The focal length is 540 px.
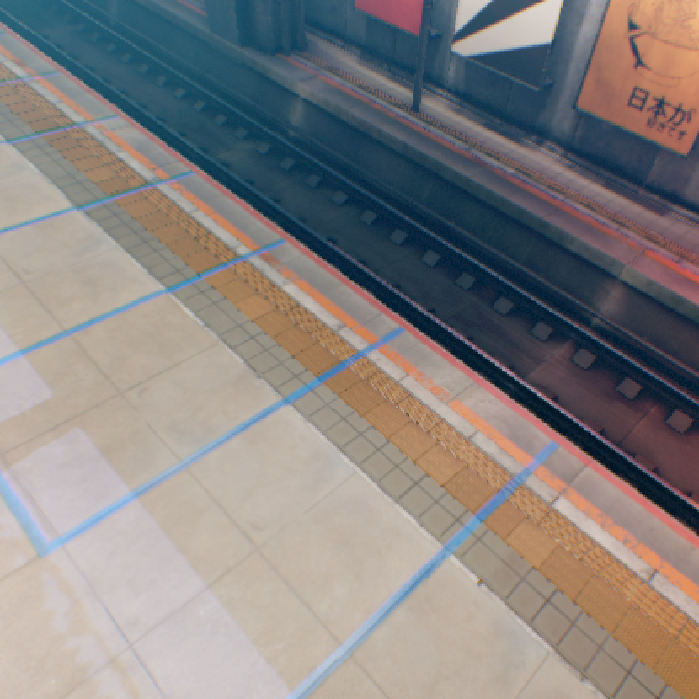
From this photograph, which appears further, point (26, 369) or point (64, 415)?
point (26, 369)

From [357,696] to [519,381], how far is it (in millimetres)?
5808

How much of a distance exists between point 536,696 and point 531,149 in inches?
481

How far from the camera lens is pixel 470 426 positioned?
7.33 metres

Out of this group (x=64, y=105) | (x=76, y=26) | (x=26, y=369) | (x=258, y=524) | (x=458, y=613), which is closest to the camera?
(x=458, y=613)

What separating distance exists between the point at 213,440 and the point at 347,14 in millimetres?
14508

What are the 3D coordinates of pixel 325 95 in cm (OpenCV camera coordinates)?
(-50, -654, 1496)

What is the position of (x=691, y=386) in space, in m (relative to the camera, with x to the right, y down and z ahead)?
(6.61, 0.72, 9.72)

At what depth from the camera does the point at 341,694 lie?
496 cm

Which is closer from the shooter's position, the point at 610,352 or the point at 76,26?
the point at 610,352

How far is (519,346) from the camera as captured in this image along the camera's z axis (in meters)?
10.3

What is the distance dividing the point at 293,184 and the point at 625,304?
8416mm

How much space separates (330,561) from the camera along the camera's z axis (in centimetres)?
592

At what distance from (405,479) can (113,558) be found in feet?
11.2

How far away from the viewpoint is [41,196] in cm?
1093

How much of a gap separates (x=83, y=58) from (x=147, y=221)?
11.7 m

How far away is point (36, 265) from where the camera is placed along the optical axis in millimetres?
9489

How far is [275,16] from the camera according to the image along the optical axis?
52.7ft

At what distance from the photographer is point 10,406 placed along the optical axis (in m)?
7.43

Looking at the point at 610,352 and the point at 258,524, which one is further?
the point at 610,352

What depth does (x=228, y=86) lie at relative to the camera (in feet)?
57.0

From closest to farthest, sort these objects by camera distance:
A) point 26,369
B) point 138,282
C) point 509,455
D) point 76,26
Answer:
point 509,455
point 26,369
point 138,282
point 76,26

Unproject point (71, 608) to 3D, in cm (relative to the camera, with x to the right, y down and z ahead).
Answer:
(-280, 267, 558)
